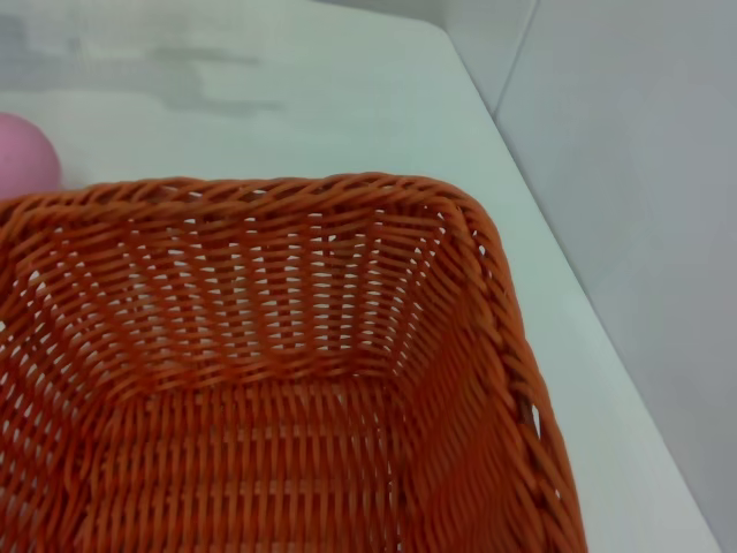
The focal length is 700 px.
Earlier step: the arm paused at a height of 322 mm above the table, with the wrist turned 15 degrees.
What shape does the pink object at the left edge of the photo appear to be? Round, like a ball
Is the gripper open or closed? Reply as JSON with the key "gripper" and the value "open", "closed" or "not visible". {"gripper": "not visible"}
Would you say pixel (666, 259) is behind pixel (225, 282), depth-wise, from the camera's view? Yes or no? Yes.
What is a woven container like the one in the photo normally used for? Holding or carrying things
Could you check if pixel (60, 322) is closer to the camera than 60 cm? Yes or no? Yes.
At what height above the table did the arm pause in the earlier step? The arm paused at a height of 322 mm above the table.
